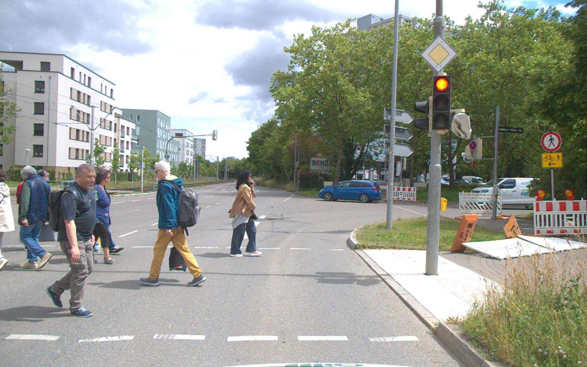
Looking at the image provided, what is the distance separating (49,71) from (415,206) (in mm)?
62441

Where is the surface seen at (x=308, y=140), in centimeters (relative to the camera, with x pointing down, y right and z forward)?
(-442, 123, 5782)

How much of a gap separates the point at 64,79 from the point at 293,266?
240ft

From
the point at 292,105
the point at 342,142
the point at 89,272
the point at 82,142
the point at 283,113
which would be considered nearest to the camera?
the point at 89,272

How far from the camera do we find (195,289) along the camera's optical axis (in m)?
6.88

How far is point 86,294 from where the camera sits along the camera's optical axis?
5594 millimetres

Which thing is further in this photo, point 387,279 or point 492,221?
point 492,221

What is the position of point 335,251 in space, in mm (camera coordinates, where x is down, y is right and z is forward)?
(1470, 802, 10691)

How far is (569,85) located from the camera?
15.8 m

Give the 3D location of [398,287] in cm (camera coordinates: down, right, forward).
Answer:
(146, 144, 712)

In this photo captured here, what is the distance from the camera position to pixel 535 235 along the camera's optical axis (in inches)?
540

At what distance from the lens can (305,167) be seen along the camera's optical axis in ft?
182

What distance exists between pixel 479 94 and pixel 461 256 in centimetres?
3000

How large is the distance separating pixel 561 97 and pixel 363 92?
3011cm

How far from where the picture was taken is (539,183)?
64.8ft

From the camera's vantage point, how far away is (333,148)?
5317 centimetres

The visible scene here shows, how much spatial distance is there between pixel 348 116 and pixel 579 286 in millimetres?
38130

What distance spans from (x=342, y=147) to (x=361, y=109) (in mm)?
7960

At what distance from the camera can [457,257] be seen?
9999mm

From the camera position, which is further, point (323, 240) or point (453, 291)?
point (323, 240)

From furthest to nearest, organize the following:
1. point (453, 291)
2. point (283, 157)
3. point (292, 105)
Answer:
point (283, 157) > point (292, 105) > point (453, 291)

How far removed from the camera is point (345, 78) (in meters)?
42.1

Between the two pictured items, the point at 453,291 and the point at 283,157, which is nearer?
the point at 453,291
